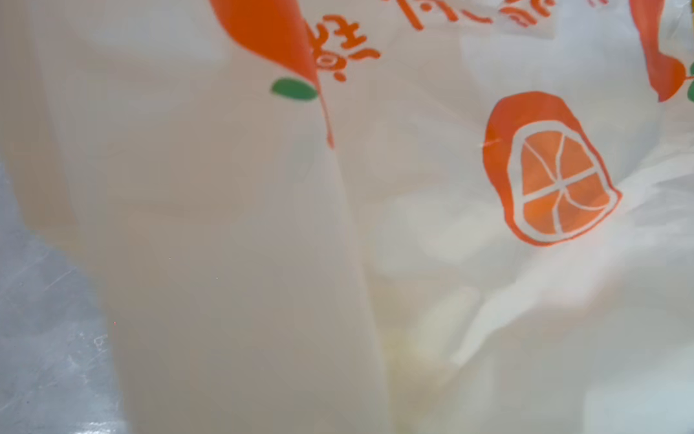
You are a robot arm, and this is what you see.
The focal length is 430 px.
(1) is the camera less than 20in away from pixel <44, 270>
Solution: yes
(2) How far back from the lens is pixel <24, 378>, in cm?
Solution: 27.8cm
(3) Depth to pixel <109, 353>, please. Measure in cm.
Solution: 29.2cm
